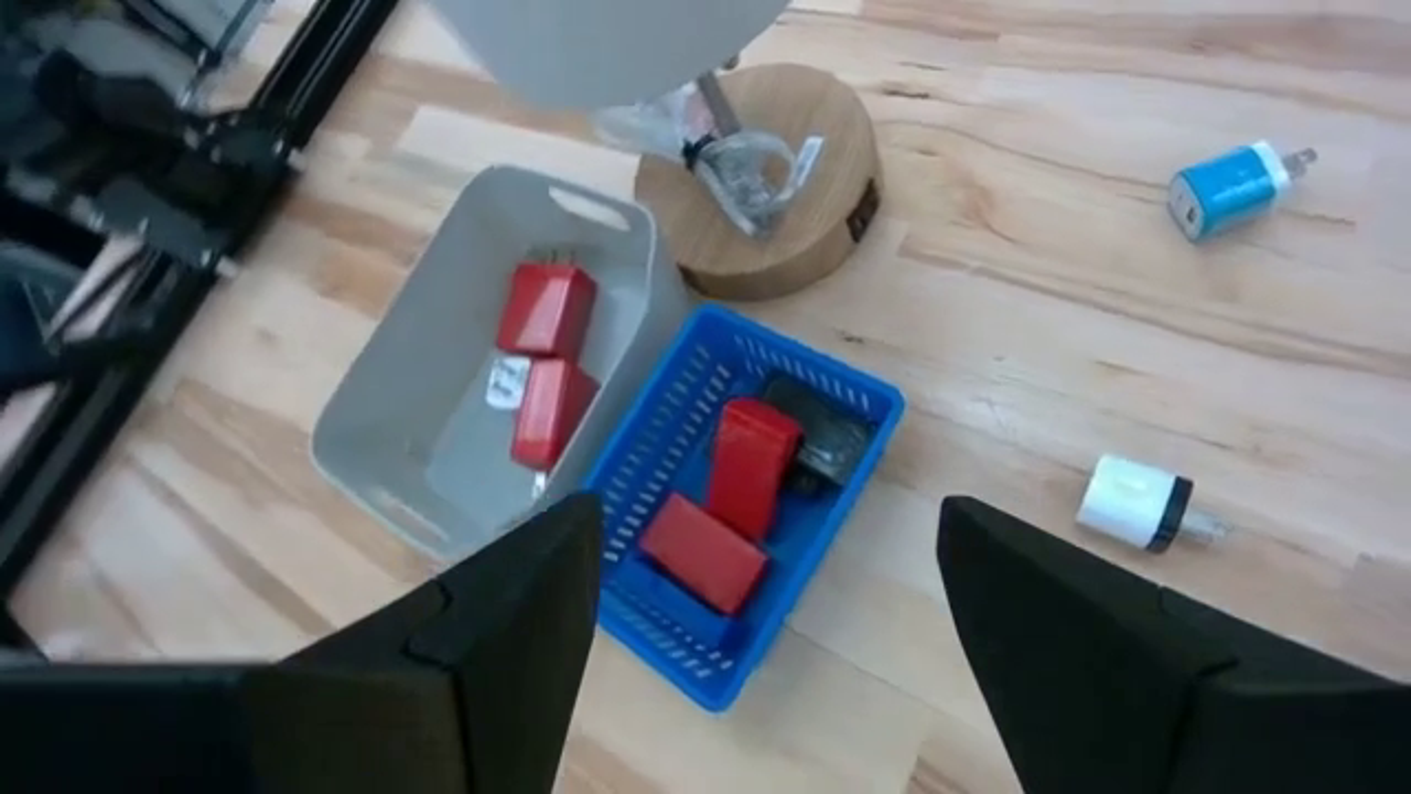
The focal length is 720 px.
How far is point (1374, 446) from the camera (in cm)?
28.5
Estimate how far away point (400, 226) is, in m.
0.544
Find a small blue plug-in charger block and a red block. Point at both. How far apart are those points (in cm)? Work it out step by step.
Small blue plug-in charger block: at (1226, 188), depth ≈ 31.1 cm
Red block: at (693, 543), depth ≈ 35.0 cm
Offset in the image plane ≈ 28.6 cm
Depth offset = 35.0 − 31.1 = 3.9 cm
Distance = √(offset in the image plane² + depth offset²) = √(28.6² + 3.9²) = 28.9 cm
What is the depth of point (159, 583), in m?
0.509
